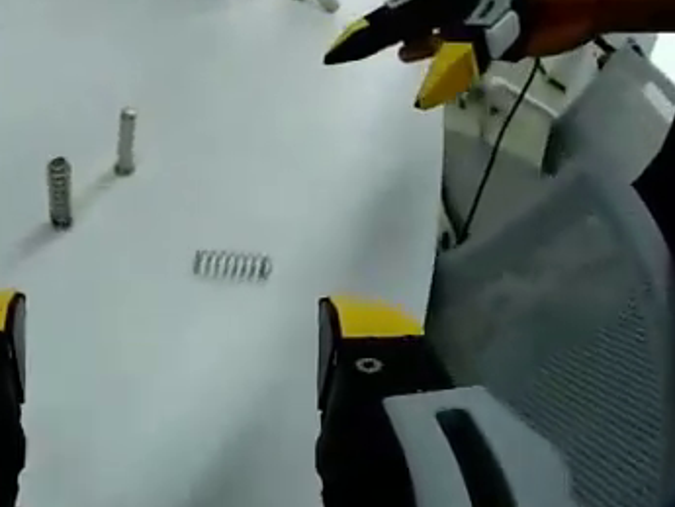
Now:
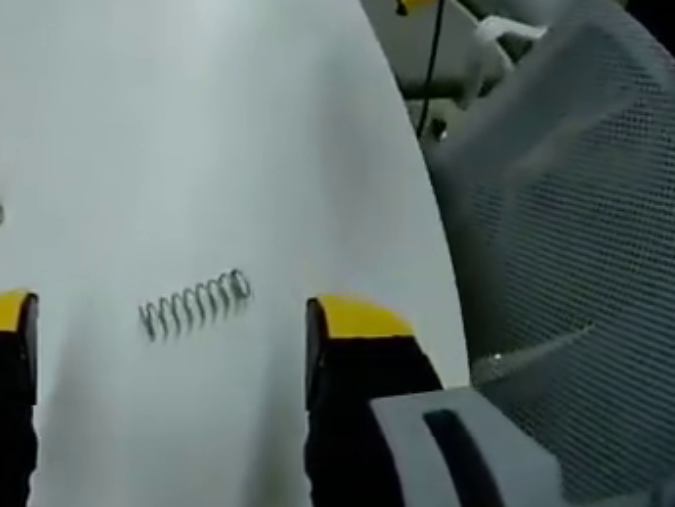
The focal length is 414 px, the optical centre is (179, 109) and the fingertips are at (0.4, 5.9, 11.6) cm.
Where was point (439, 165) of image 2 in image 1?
[444, 268]
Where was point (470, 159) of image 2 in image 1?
[468, 268]
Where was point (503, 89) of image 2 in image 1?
[509, 218]
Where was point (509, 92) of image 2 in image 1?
[510, 219]
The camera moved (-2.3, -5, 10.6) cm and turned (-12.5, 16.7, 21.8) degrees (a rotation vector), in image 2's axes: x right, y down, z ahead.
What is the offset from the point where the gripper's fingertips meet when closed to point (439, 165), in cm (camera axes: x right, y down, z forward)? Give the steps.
Match in image 1: (444, 268)
Lens distortion: too large to triangulate
Depth ≈ 23.8 cm
Right of the camera ≈ 17.6 cm
Down from the camera ≈ 3.8 cm
From the fingertips = (right, down, depth) - fingertips = (17.6, 3.8, 23.8) - (0.4, 5.9, 11.6) = (17.2, -2.1, 12.2) cm
Between the fingers? no
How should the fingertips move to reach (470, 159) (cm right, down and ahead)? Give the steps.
Match in image 1: (468, 268)
Lens distortion: too large to triangulate
Depth ≈ 21.8 cm
Right of the camera ≈ 18.8 cm
Down from the camera ≈ 3.2 cm
From the fingertips = (right, down, depth) - fingertips = (18.8, 3.2, 21.8) - (0.4, 5.9, 11.6) = (18.4, -2.7, 10.2) cm
Between the fingers? no
